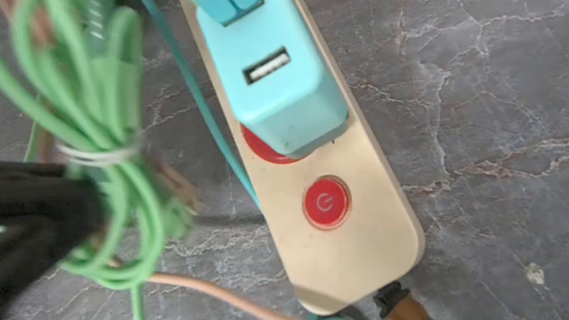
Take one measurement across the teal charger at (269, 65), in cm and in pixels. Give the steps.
Physical span ≈ 2.4 cm
Edges: (223, 89), (314, 42)
Span in the image = √((314 − 223)² + (89 − 42)²) = 102 px
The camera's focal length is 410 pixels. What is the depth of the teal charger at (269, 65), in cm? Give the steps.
Depth = focal length × physical span ÷ span in the image = 410 × 2.4 ÷ 102 = 9.6 cm
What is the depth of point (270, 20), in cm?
9.6
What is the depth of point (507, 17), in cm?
16.6
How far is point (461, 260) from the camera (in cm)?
15.1
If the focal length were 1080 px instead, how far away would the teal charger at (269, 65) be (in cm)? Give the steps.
Depth = focal length × physical span ÷ span in the image = 1080 × 2.4 ÷ 102 = 25.4 cm
